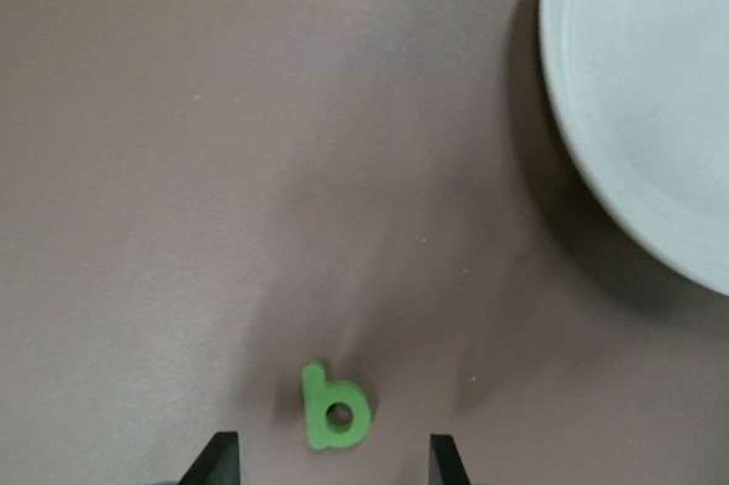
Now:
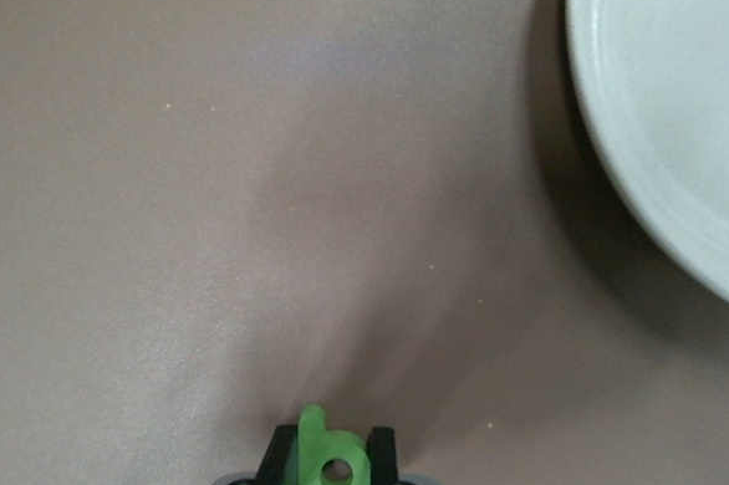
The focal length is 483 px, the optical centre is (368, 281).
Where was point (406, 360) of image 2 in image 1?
[401, 320]
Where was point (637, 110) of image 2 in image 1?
[601, 107]
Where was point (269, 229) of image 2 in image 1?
[284, 205]
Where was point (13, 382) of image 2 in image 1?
[57, 337]
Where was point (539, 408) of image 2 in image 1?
[515, 363]
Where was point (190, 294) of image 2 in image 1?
[214, 261]
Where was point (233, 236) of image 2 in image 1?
[252, 211]
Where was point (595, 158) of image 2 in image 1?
[565, 148]
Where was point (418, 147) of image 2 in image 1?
[414, 136]
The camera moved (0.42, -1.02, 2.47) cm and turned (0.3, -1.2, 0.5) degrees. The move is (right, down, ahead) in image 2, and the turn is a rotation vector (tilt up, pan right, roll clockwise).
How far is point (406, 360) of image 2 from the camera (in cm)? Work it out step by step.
In image 1: (401, 320)
Lens distortion: small
With the camera's turn undone = (401, 320) rotated by (-0.3, 1.2, -0.5) degrees = (412, 322)
Shift in y = 322 − 360 = -38 px
Pixels from centre = 322 − 281 = 41 px
Depth = (focal length × move down − pixels from centre × move ahead) / shift = (483 × (-1.02) − 41 × 2.47) / (-38) = (-492.66 − 101.27) / (-38) = -593.93 / (-38) = 15.6 cm
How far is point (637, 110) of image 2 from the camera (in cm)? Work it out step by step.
In image 1: (601, 107)
Lens distortion: small
With the camera's turn undone = (601, 107) rotated by (-0.3, 1.2, -0.5) degrees = (612, 106)
Shift in x = 612 − 637 = -25 px
Pixels from centre = 612 − 368 = 244 px
Depth = (focal length × move right − pixels from centre × move ahead) / shift = (483 × 0.42 − 244 × 2.47) / (-25) = (202.86 − 602.68) / (-25) = -399.82 / (-25) = 16.0 cm
